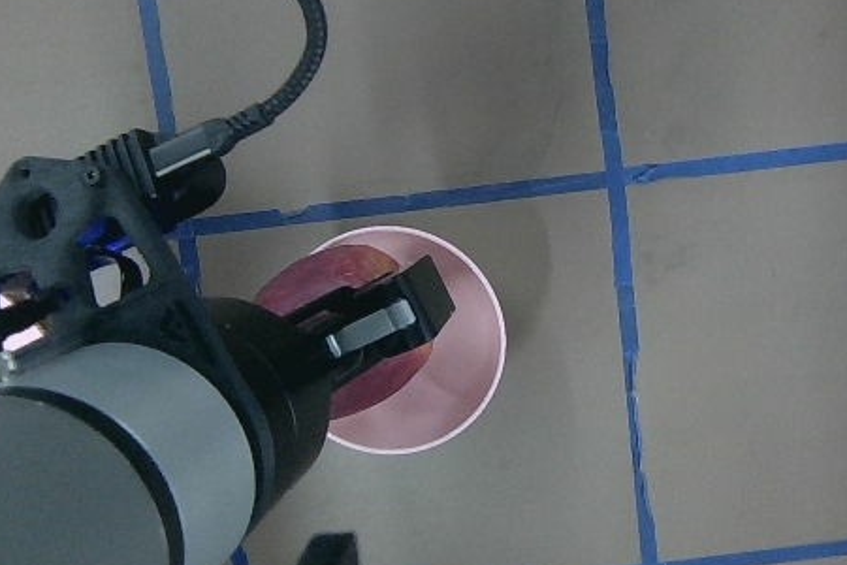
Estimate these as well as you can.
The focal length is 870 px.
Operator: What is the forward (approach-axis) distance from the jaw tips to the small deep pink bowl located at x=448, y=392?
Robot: Approx. 32.1 cm.
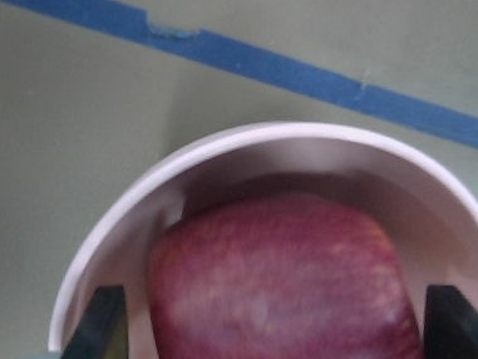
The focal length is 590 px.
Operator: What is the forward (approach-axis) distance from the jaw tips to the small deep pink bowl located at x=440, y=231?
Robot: Approx. 3.9 cm.
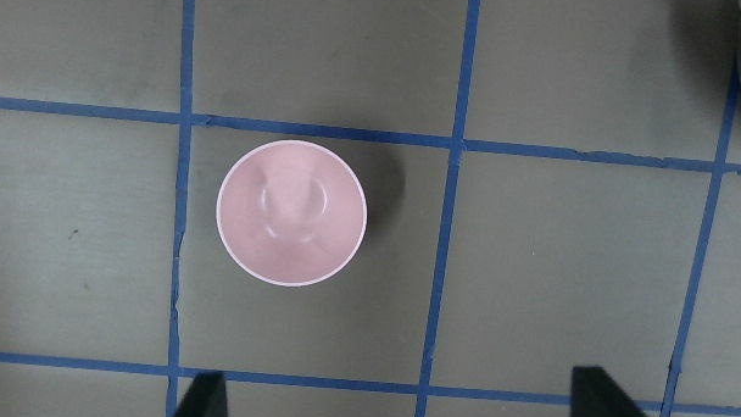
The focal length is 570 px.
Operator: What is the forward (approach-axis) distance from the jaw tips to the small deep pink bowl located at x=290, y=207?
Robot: Approx. 34.5 cm.
